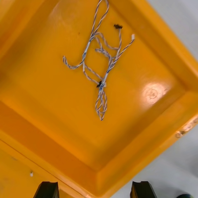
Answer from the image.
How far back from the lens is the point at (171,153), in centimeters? Maybe 36.6cm.
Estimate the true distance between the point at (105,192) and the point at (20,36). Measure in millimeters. Roughly 326mm.
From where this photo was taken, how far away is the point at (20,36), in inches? 11.2in.
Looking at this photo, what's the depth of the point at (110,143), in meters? 0.351m or so.
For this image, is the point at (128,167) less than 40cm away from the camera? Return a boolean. True
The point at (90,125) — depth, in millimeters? Around 337mm.
